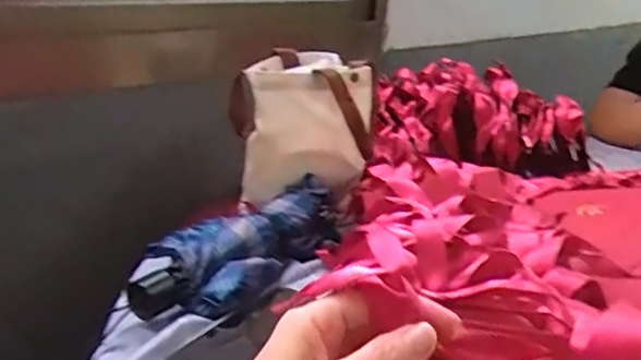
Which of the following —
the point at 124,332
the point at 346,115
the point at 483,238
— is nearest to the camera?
the point at 483,238

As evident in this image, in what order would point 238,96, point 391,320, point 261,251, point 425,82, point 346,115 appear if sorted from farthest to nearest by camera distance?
point 425,82 → point 238,96 → point 346,115 → point 261,251 → point 391,320

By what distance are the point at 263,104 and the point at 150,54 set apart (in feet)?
0.776

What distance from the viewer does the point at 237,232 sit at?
2.028 feet

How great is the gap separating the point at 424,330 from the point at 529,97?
68.4 centimetres

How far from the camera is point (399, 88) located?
0.926 m

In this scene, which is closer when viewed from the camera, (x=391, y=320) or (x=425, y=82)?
(x=391, y=320)

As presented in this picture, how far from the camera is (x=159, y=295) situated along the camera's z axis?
56.3 centimetres

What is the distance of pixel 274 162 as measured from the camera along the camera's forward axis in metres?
0.727

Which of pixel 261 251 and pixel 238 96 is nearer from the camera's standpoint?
pixel 261 251

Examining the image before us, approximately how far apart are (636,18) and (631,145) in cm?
80.6

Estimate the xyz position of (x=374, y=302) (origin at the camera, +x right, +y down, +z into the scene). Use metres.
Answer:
(0.026, 0.058, 0.292)

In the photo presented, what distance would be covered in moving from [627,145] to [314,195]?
742mm

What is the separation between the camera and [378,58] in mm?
1128

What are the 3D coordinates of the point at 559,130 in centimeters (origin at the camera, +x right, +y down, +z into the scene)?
(33.6, -7.0, 86.7)

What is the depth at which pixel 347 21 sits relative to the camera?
3.425 feet

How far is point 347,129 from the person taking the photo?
2.411 ft

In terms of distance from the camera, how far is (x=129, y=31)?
785 millimetres

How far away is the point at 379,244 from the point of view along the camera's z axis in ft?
1.434

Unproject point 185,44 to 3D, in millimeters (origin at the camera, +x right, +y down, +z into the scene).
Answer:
(-191, -193, 877)

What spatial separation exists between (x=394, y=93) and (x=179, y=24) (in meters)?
0.322

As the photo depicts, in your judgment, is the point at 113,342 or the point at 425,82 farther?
the point at 425,82

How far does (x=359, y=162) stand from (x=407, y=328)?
48.6 cm
